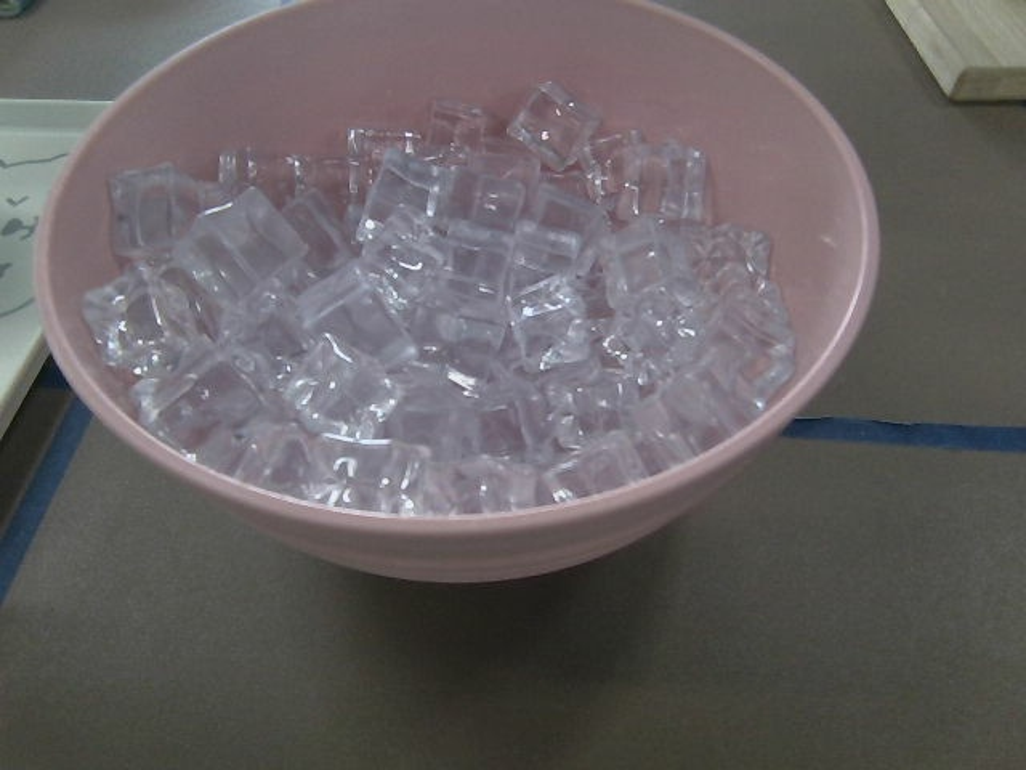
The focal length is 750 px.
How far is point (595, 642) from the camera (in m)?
0.21
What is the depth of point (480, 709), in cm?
20.1
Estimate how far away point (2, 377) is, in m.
0.27
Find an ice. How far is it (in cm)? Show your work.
Position in the image: (553, 124)
Opposite edges: (525, 104), (582, 146)
Apparent span = sqrt((582 - 525)^2 + (146 - 104)^2) = 71 px
Real span ≈ 2.5 cm
Depth = focal length * real span / apparent span = 750 * 2.5 / 71 = 26.4 cm
